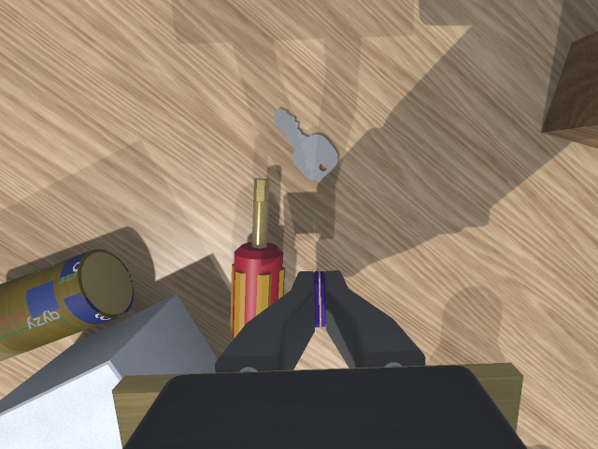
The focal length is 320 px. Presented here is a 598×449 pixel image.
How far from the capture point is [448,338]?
0.568ft

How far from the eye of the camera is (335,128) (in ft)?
0.51

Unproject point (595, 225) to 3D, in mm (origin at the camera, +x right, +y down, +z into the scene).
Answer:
(162, 1, 158)

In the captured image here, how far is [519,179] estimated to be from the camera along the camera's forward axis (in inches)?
6.11

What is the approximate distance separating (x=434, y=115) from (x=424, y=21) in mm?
43

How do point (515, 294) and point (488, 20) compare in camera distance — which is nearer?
point (488, 20)

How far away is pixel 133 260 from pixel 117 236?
14mm

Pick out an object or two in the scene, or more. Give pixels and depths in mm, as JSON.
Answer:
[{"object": "battery", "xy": [37, 309], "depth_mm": 140}, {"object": "screwdriver", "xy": [256, 267], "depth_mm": 143}, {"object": "box", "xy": [87, 382], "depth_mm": 117}, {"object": "key", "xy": [306, 148], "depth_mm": 153}]

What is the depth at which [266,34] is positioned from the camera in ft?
0.48

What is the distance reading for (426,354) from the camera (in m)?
0.17

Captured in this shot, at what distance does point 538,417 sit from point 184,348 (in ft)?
0.69

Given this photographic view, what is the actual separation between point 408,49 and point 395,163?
0.174 feet

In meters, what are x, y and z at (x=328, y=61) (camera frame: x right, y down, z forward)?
(0.015, -0.076, 0.148)

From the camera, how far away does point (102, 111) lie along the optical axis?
15.6 cm

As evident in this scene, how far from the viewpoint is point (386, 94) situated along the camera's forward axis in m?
0.15

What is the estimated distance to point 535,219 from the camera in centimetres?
15.9
